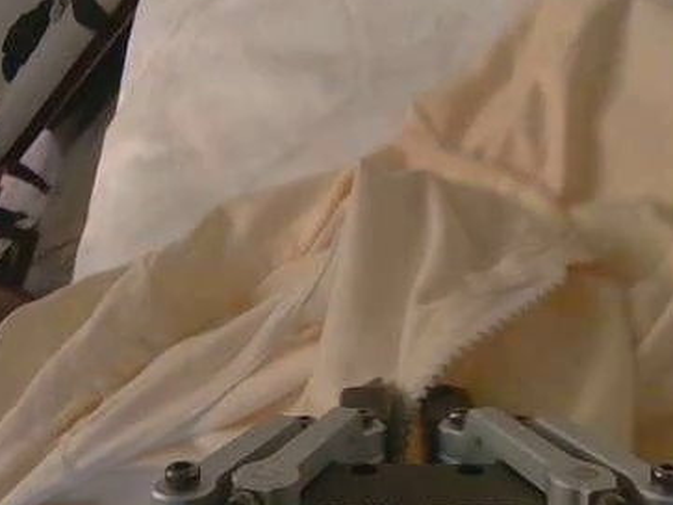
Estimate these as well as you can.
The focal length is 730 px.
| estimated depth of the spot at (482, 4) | 39 cm. |
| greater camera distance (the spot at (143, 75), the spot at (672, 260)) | The spot at (143, 75). |
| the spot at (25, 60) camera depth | 388 cm. |
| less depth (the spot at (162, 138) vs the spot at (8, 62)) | The spot at (162, 138). |
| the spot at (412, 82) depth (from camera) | 41 cm. |
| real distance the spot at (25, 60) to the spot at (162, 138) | 366 cm. |
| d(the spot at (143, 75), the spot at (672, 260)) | 67 cm. |
